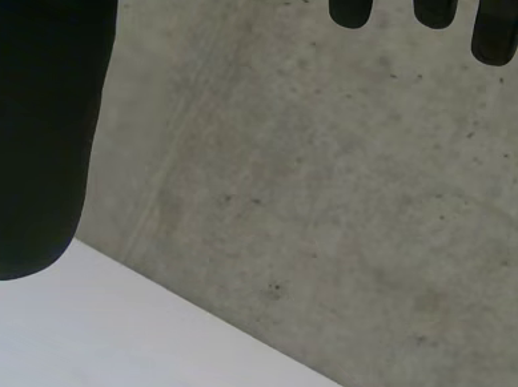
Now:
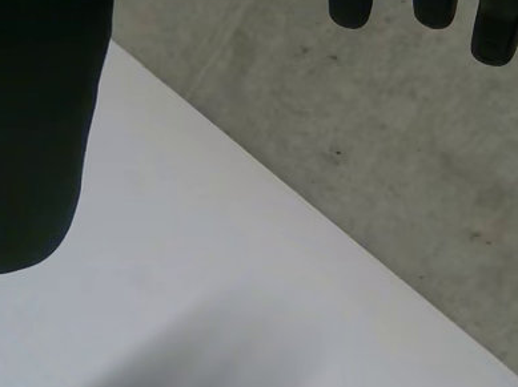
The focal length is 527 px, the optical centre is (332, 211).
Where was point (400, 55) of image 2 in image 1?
[316, 188]
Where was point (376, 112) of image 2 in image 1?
[305, 243]
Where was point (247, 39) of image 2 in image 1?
[171, 197]
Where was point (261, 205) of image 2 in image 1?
[211, 358]
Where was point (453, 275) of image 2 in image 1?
[410, 383]
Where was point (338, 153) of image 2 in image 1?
[277, 287]
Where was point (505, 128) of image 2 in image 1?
[425, 237]
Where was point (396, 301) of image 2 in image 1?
out of view
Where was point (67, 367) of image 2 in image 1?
out of view
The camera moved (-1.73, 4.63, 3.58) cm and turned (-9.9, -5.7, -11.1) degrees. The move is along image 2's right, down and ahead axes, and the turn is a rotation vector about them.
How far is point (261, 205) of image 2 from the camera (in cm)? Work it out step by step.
Same point in image 1: (211, 358)
Lens distortion: small
With the camera's turn undone = (211, 358) rotated by (9.9, 5.7, 11.1) degrees = (251, 243)
Shift in y = 243 − 205 = 38 px
Pixels from centre = 243 − 211 = 32 px
Depth = (focal length × move down − pixels from centre × move ahead) / shift = (527 × 4.63 − 32 × 3.58) / 38 = (2440.01 − 114.56) / 38 = 2325.45 / 38 = 61.2 cm
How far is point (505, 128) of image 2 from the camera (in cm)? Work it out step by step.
Same point in image 1: (425, 237)
Lens distortion: small
With the camera's turn undone = (425, 237) rotated by (9.9, 5.7, 11.1) degrees = (482, 169)
Shift in y = 169 − 128 = 41 px
Pixels from centre = 169 − 211 = -42 px
Depth = (focal length × move down − pixels from centre × move ahead) / shift = (527 × 4.63 − (-42) × 3.58) / 41 = (2440.01 − (-150.36)) / 41 = 2590.37 / 41 = 63.2 cm
